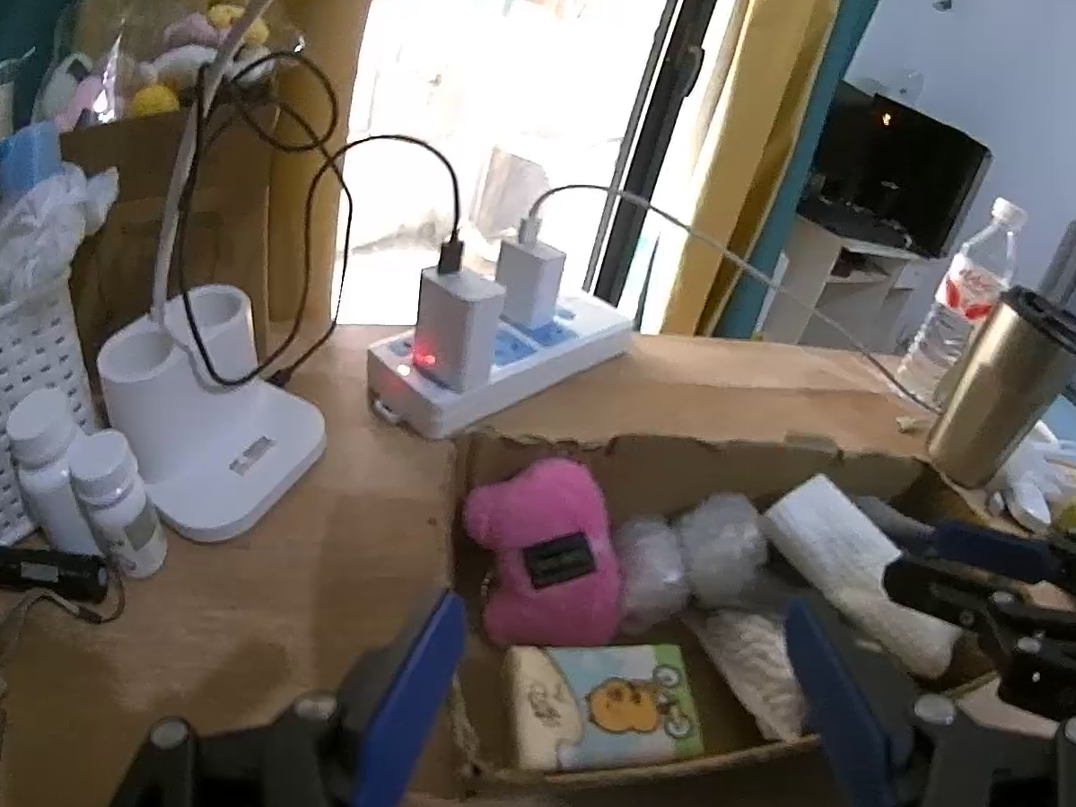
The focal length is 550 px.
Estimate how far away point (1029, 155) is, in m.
1.34
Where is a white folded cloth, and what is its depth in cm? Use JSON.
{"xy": [849, 555], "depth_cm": 21.6}
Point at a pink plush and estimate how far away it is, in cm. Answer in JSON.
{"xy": [546, 549], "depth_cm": 19.1}
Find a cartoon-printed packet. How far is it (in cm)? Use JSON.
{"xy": [601, 703], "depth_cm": 17.0}
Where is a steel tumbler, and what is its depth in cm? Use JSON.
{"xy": [1000, 384], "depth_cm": 34.6}
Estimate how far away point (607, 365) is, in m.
0.40
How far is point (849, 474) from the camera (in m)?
0.26
